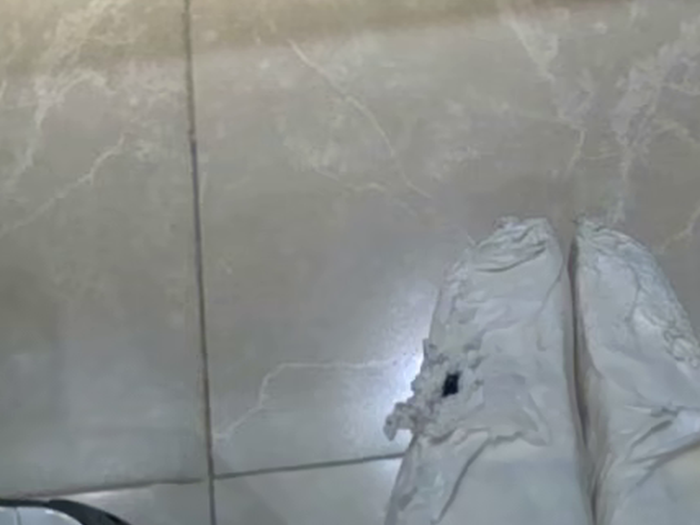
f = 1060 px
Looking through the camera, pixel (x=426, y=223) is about 80.2 cm away.
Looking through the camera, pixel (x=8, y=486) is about 78.7 cm away.
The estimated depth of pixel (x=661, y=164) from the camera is 79.1 cm.
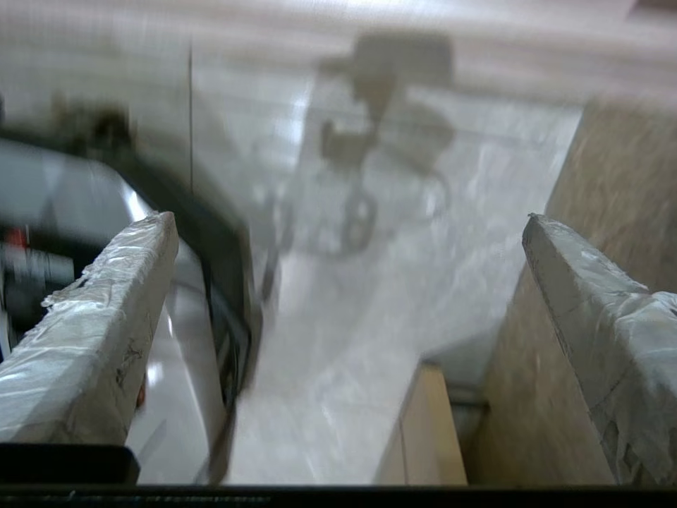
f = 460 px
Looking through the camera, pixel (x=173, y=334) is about 58.6 cm away.
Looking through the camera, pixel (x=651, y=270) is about 50.9 cm away.
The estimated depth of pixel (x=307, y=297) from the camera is 83.0 cm.
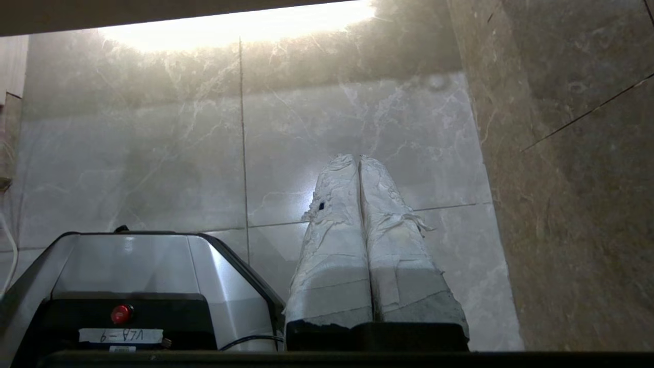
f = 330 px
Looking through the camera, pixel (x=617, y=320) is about 46.7 cm away.
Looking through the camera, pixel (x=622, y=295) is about 45.4 cm away.
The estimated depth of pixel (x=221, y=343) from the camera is 48.2 cm.
